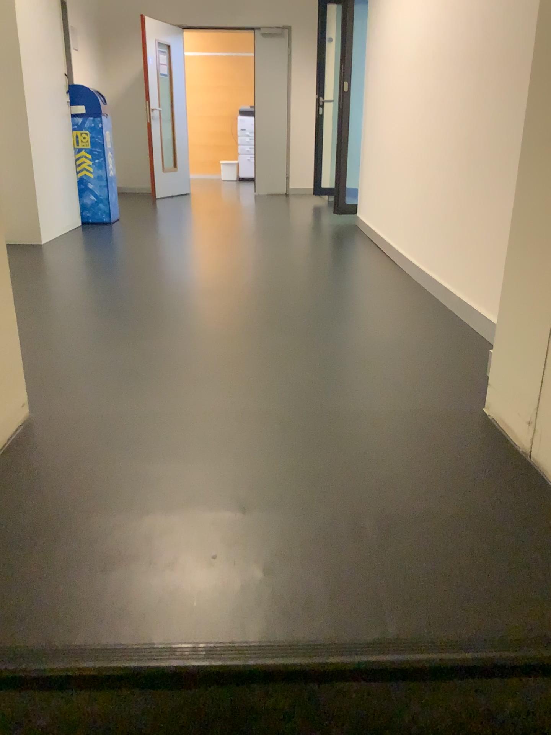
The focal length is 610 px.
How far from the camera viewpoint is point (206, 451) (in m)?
1.45

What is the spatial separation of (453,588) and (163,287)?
91.1 inches

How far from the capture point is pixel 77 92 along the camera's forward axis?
15.7 feet

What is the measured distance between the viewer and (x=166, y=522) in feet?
3.85

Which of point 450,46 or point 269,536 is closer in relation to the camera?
point 269,536

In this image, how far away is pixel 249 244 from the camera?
4223 millimetres

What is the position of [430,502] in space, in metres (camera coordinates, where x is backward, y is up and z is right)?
(-1.24, -0.29, 0.32)

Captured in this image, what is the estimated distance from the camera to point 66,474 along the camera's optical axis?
52.9 inches

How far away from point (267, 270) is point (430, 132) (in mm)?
1103

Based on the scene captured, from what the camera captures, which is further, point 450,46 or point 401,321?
point 450,46

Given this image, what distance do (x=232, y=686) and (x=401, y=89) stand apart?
3.46 m

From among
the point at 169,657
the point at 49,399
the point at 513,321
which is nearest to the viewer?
the point at 169,657

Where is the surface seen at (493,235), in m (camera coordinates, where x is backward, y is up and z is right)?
(-2.23, 0.45, 0.80)

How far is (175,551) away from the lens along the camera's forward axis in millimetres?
1091

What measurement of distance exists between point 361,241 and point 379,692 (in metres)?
3.77

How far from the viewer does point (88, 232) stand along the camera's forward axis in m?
4.77

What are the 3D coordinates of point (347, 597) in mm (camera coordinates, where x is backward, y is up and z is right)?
(-981, -382, 117)

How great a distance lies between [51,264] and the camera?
3.58 metres

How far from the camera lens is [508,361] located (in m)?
1.53

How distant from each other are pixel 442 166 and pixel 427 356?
116 cm

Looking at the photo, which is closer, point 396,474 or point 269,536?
point 269,536

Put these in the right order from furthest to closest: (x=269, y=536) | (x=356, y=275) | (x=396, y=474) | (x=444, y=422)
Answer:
(x=356, y=275) > (x=444, y=422) > (x=396, y=474) > (x=269, y=536)

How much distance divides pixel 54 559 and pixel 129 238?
3.71m
